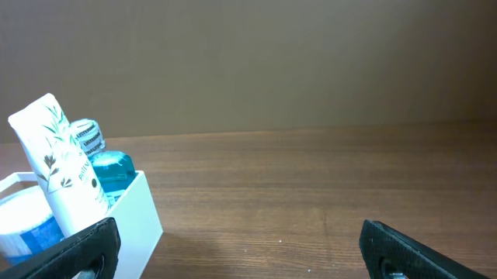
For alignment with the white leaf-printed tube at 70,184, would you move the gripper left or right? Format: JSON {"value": "left"}
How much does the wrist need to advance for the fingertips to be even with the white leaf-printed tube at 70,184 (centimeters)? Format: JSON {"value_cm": 10.1}
